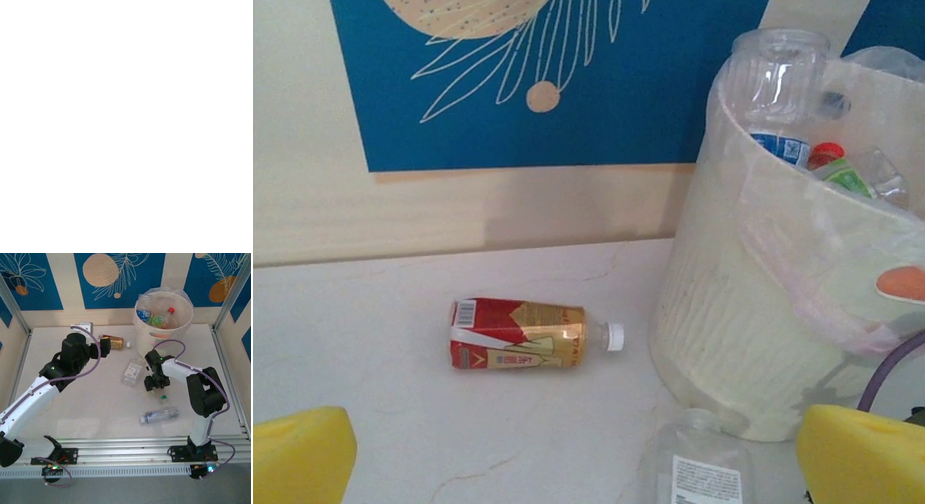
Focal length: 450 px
* **distance, fingertips to the red-and-gold bottle at pixel (517, 334):** 36 cm
